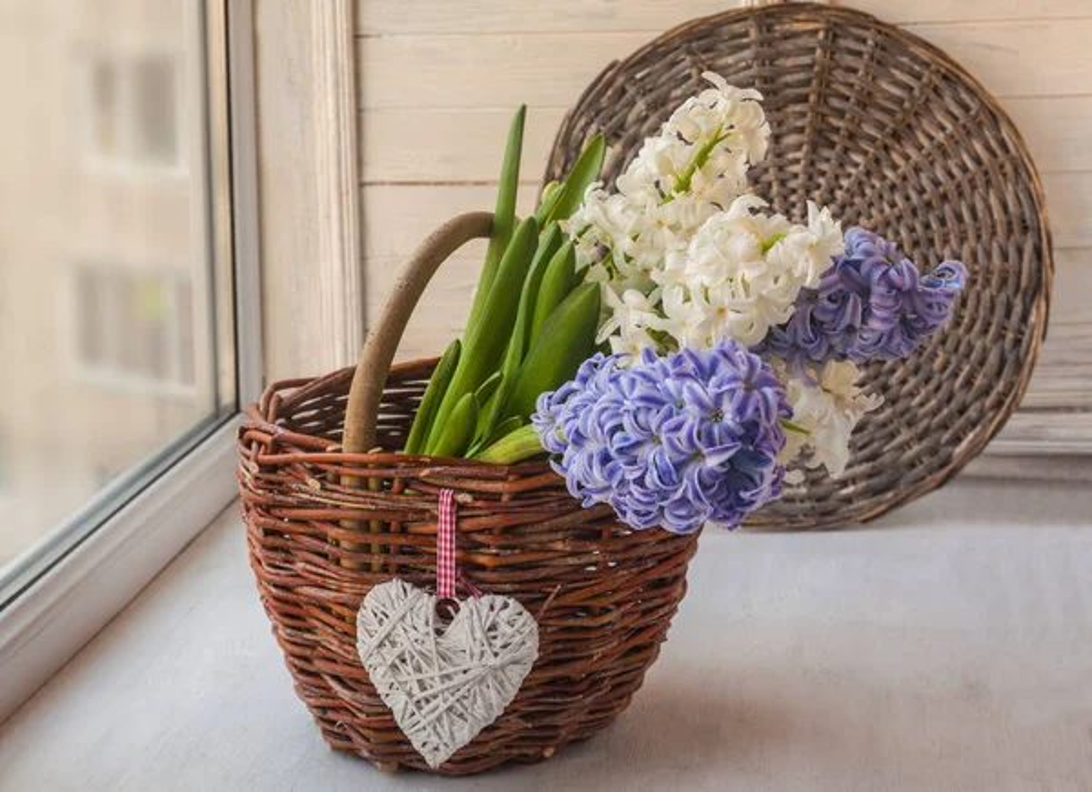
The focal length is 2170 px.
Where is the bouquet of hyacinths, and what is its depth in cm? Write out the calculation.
Pixel: (676, 326)
Opposite edges: (424, 397), (954, 261)
Size in pixels = sqrt((954 - 424)**2 + (397 - 261)**2) = 547 px
Physical size ~ 26.5 cm
Depth = focal length * physical size / size in pixels = 2170 * 26.5 / 547 = 105.1 cm
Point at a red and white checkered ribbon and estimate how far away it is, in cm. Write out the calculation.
Pixel: (448, 550)
Opposite edges: (444, 490), (452, 598)
Size in pixels = sqrt((452 - 444)**2 + (598 - 490)**2) = 108 px
Physical size ~ 5.4 cm
Depth = focal length * physical size / size in pixels = 2170 * 5.4 / 108 = 108.5 cm
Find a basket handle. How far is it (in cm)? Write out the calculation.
Pixel: (397, 324)
Opposite edges: (343, 448), (468, 212)
Size in pixels = sqrt((468 - 343)**2 + (448 - 212)**2) = 267 px
Physical size ~ 13.6 cm
Depth = focal length * physical size / size in pixels = 2170 * 13.6 / 267 = 110.5 cm
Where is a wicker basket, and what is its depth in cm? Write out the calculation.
Pixel: (392, 532)
Opposite edges: (250, 412), (626, 701)
Size in pixels = sqrt((626 - 250)**2 + (701 - 412)**2) = 474 px
Physical size ~ 24.4 cm
Depth = focal length * physical size / size in pixels = 2170 * 24.4 / 474 = 111.7 cm
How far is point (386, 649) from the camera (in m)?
1.082
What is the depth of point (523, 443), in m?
1.088
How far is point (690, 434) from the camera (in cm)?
96.3
